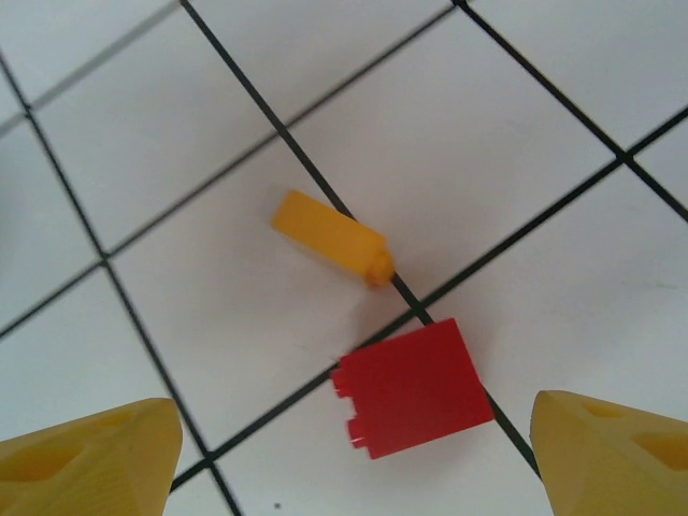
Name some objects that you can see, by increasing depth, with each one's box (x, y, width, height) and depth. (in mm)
1. red toy block: [331, 319, 162, 140], 127 mm
2. orange toy block: [271, 190, 124, 97], 143 mm

